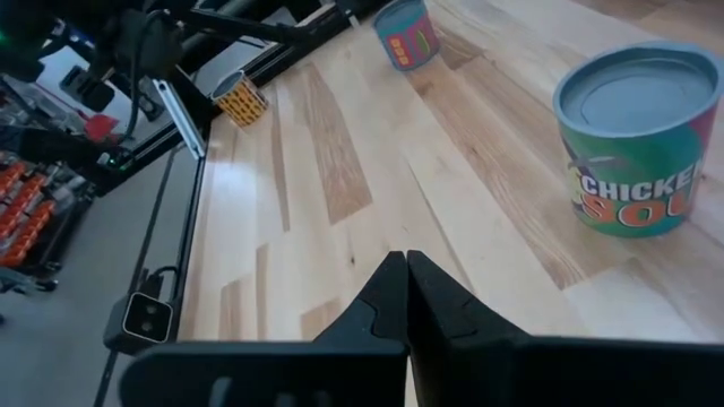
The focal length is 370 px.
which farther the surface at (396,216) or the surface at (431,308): The surface at (396,216)
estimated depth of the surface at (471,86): 36.2 centimetres
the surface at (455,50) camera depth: 41.6 centimetres
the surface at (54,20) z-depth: 34.7 centimetres
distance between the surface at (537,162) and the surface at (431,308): 23.6 centimetres
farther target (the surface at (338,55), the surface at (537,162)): The surface at (338,55)
